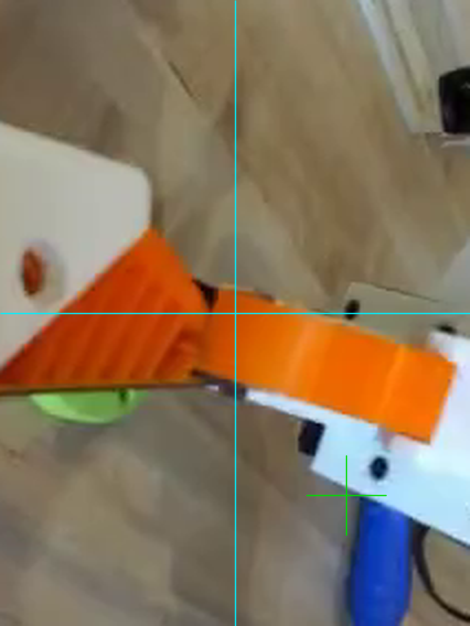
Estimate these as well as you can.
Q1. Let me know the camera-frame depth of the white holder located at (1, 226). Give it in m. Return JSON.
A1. {"result_m": 0.103}

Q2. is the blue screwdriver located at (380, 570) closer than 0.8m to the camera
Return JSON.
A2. {"result": true}

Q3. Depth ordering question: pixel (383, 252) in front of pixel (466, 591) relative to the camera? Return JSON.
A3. {"result": true}

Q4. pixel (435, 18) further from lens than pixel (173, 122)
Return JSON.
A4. {"result": true}

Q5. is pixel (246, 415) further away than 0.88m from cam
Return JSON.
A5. {"result": false}

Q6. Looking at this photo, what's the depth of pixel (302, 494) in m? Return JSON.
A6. {"result_m": 0.558}

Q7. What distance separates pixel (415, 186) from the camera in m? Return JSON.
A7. {"result_m": 0.681}

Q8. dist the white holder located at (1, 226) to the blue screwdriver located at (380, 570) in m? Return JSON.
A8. {"result_m": 0.546}

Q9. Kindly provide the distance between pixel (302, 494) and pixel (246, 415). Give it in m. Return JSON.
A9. {"result_m": 0.096}

